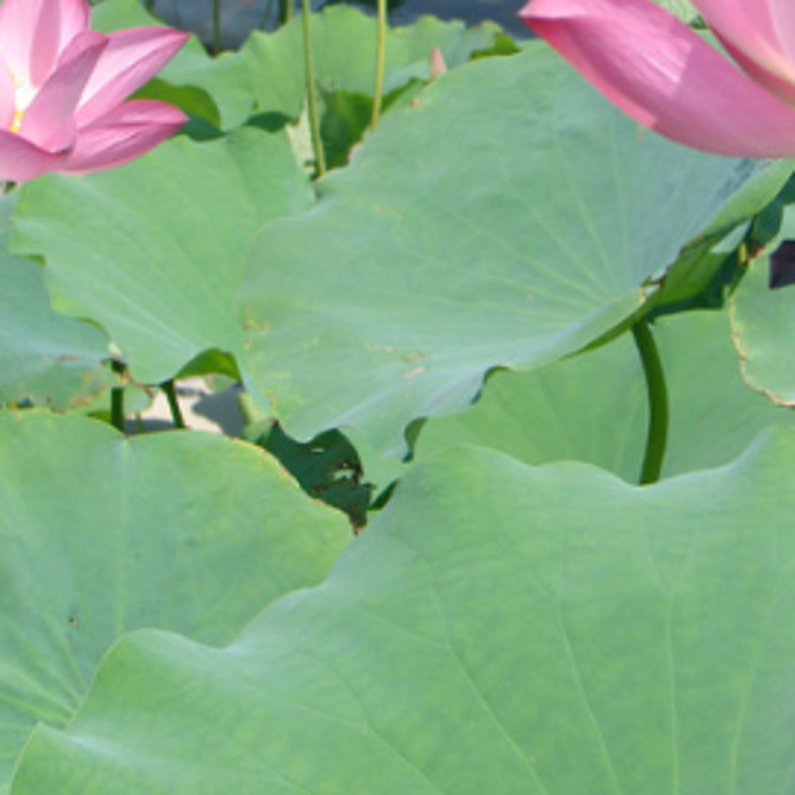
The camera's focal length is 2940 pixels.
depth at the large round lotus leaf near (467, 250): 1.41 m
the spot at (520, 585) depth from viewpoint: 1.07 m
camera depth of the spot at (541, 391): 1.39 m
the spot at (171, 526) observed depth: 1.21 m
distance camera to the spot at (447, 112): 1.45 m
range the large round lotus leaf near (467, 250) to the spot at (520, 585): 0.36 m
